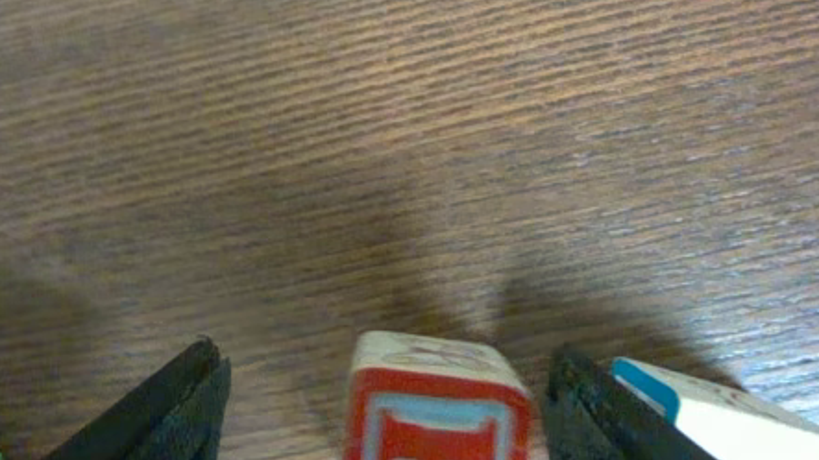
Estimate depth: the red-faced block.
about 92 mm
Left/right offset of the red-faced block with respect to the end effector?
right 9 mm
